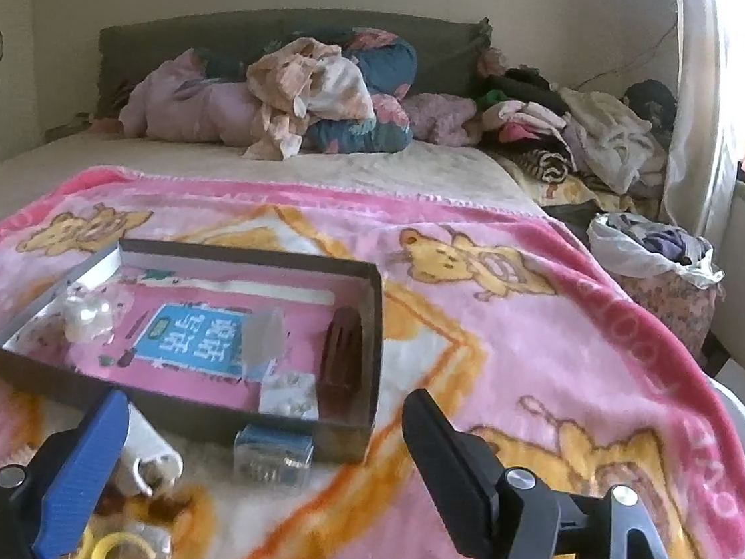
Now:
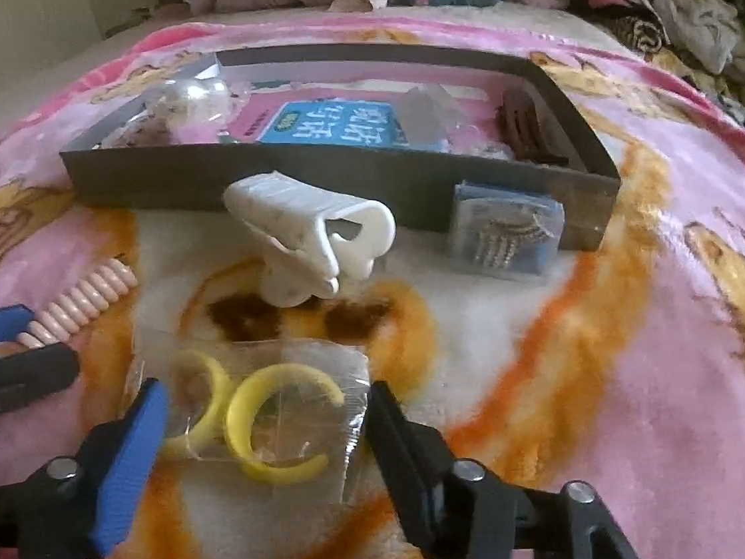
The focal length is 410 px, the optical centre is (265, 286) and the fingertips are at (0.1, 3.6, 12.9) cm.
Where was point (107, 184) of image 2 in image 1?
[21, 378]
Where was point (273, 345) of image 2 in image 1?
[118, 519]
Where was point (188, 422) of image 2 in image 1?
[69, 556]
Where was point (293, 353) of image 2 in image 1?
[129, 527]
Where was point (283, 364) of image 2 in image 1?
[122, 533]
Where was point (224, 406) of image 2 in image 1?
[89, 551]
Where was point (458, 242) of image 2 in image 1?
[236, 469]
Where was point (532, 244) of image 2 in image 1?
[291, 471]
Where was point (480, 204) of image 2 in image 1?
[250, 448]
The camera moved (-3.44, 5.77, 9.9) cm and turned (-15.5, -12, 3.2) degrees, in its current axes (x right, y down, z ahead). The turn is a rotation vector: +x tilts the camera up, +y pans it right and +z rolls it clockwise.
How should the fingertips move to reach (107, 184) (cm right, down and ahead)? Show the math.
Same point in image 1: (21, 378)
Lens distortion: too large to triangulate
Depth by eye: about 22.1 cm
Right of the camera: about -9.2 cm
Down from the camera: about -6.0 cm
Offset = (right, down, depth) - fingertips = (-9.2, -6.0, 22.1) - (0.1, 3.6, 12.9) = (-9.3, -9.6, 9.2) cm
Between the fingers? no
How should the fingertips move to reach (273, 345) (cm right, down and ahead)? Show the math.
Same point in image 1: (118, 519)
Lens distortion: too large to triangulate
Depth by eye: about 13.0 cm
Right of the camera = (x - centre x) * depth / focal length = (273 - 265) * 13.0 / 410 = 0.3 cm
Down from the camera = (y - centre y) * depth / focal length = (345 - 286) * 13.0 / 410 = 1.9 cm
Offset = (right, down, depth) - fingertips = (0.3, 1.9, 13.0) - (0.1, 3.6, 12.9) = (0.2, -1.7, 0.1) cm
Between the fingers? maybe
